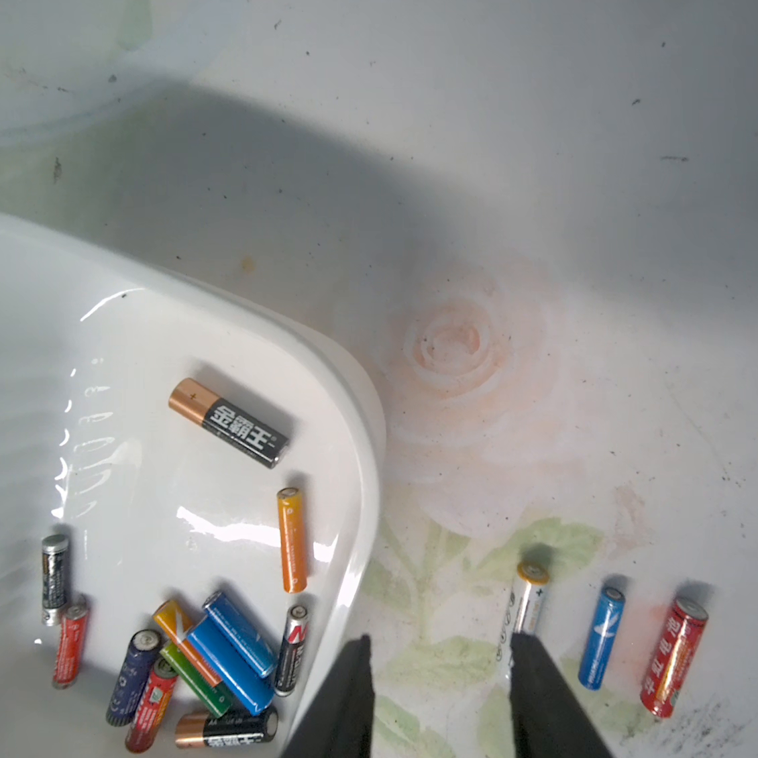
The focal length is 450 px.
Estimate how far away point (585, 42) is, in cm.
16.0
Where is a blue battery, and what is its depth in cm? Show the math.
Pixel: (609, 608)
Opposite edges: (586, 687), (615, 588)
Apparent size = √((615 - 586)² + (687 - 588)²) = 103 px
Physical size ≈ 4.5 cm
Depth = focal length · physical size / apparent size = 450 · 4.5 / 103 = 19.7 cm
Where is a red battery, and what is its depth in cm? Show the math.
Pixel: (663, 678)
Opposite edges: (649, 710), (691, 600)
Apparent size = √((691 - 649)² + (710 - 600)²) = 118 px
Physical size ≈ 5.0 cm
Depth = focal length · physical size / apparent size = 450 · 5.0 / 118 = 19.1 cm
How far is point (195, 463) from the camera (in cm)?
20.6
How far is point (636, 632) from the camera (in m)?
0.205
